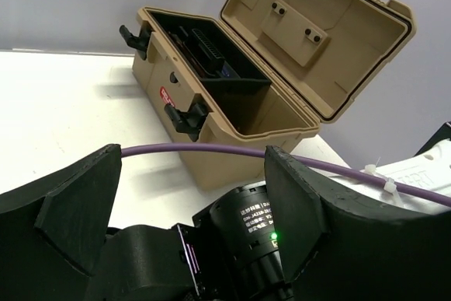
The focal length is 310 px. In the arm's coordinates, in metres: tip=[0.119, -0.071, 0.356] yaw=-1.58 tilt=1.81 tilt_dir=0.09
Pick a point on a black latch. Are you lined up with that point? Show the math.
Black latch: pixel (188, 122)
Going straight down, the gripper lands at: (150, 228)
Offset right in the image ≈ 0.062 m
Offset up in the image ≈ 0.311 m
Image right, in the arm's axes = (cos(yaw), sin(yaw)) = (cos(-1.58), sin(-1.58)) = (-0.009, -1.000)
Image up, in the arm's axes = (-sin(yaw), cos(yaw)) = (1.000, -0.009)
Move = offset right × image right + offset up × image up = 0.062 × (-0.009, -1.000) + 0.311 × (1.000, -0.009) = (0.310, -0.065) m
Goal = tip + move = (0.119, -0.071) + (0.310, -0.065) = (0.429, -0.136) m
Distance to move = √(0.310² + (-0.065)²) = 0.317 m
Lined up (within 0.02 m)? 0.317 ≥ 0.02, so no
